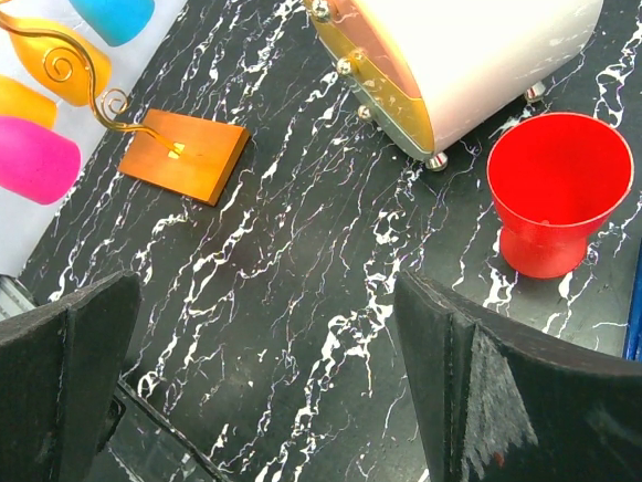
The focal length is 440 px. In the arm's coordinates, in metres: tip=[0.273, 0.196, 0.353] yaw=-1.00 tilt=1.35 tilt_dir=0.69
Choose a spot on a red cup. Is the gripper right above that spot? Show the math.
Red cup: pixel (561, 168)
Spot straight below the gripper: (429, 376)
Error right in the image ≈ 0.138 m
Error up in the image ≈ 0.134 m
Image right, in the arm's axes = (cos(yaw), sin(yaw)) = (cos(-1.00), sin(-1.00)) = (0.540, -0.841)
Image up, in the arm's axes = (-sin(yaw), cos(yaw)) = (0.841, 0.540)
Move = error right × image right + error up × image up = 0.138 × (0.540, -0.841) + 0.134 × (0.841, 0.540) = (0.187, -0.044) m
Target = tip + move = (0.273, 0.196) + (0.187, -0.044) = (0.460, 0.152) m
Distance to move = √(0.187² + (-0.044)²) = 0.192 m
Lined up (within 0.02 m)? 0.192 ≥ 0.02, so no
